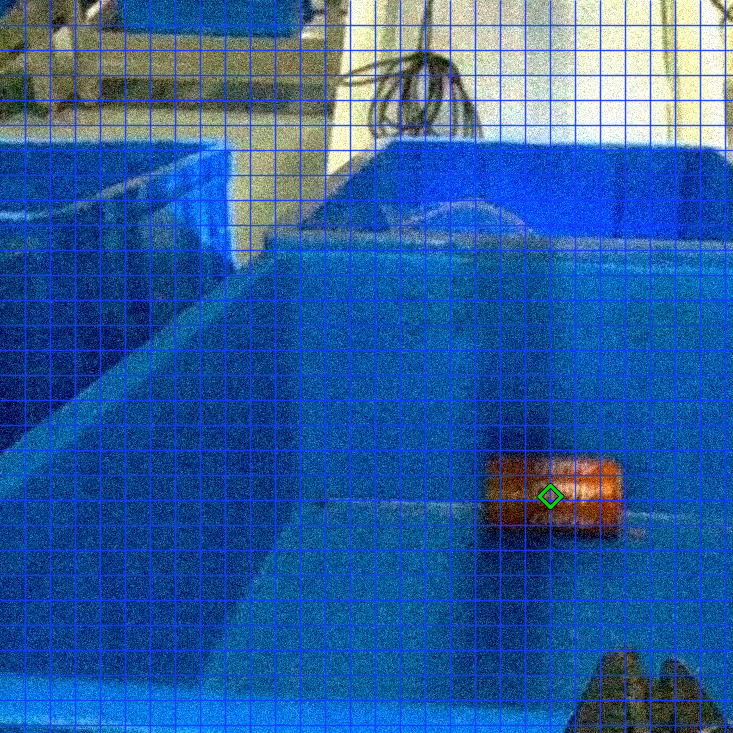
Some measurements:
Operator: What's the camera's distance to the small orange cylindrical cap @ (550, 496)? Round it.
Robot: Approx. 0.60 m
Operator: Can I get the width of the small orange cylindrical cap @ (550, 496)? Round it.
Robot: Approx. 0.04 m
